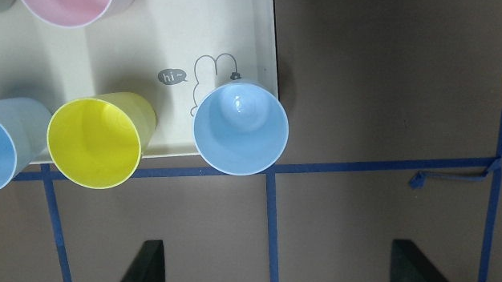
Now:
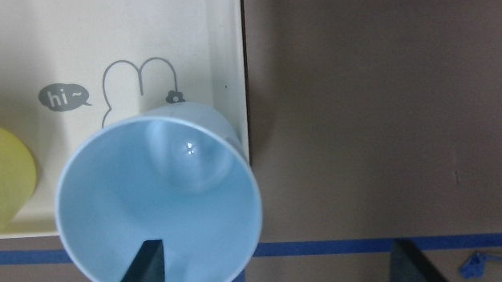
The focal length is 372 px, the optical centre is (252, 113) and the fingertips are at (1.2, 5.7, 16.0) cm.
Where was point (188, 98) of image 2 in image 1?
[243, 76]
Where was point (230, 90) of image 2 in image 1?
[267, 72]
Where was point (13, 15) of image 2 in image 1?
[145, 30]
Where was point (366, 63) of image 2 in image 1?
[348, 55]
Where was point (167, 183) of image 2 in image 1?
[231, 126]
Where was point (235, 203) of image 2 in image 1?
[272, 133]
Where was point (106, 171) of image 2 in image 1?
[206, 115]
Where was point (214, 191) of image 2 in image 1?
[259, 130]
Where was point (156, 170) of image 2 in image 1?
[225, 119]
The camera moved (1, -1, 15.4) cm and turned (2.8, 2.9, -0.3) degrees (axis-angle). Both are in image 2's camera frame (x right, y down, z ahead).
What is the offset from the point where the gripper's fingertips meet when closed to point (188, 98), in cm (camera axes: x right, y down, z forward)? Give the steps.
In image 1: (243, 76)
Lens distortion: small
Without the rotation = (243, 76) rotated by (-2.8, -2.9, 0.3) degrees = (224, 94)
Parallax in x = 224 - 188 = 36 px
Pixels from centre = 224 - 252 = -28 px
Depth = (focal length * move right - pixels from centre * move ahead) / parallax = (372 * 1 - (-28) * 15.4) / 36 = (372 - (-431.2)) / 36 = 803.2 / 36 = 22.3 cm
Right of the camera = (x - centre x) * depth / focal length = (188 - 252) * 22.3 / 372 = -3.8 cm
Down from the camera = (y - centre y) * depth / focal length = (98 - 113) * 22.3 / 372 = -0.9 cm
From the fingertips = (right, down, depth) - fingertips = (-3.8, -0.9, 22.3) - (1.2, 5.7, 16.0) = (-5.0, -6.6, 6.3) cm
Is that point where the fingertips would close? no
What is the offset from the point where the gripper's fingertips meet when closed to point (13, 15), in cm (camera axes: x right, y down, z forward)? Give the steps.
In image 1: (145, 30)
Lens distortion: small
Without the rotation = (145, 30) rotated by (-2.8, -2.9, 0.3) degrees = (126, 47)
Parallax in x = 126 - 13 = 113 px
Pixels from centre = 126 - 252 = -126 px
Depth = (focal length * move right - pixels from centre * move ahead) / parallax = (372 * 1 - (-126) * 15.4) / 113 = (372 - (-1940.4)) / 113 = 2312.4 / 113 = 20.5 cm
Right of the camera = (x - centre x) * depth / focal length = (13 - 252) * 20.5 / 372 = -13.2 cm
Down from the camera = (y - centre y) * depth / focal length = (15 - 113) * 20.5 / 372 = -5.4 cm
From the fingertips = (right, down, depth) - fingertips = (-13.2, -5.4, 20.5) - (1.2, 5.7, 16.0) = (-14.4, -11.1, 4.5) cm
Is that point where the fingertips would close? no
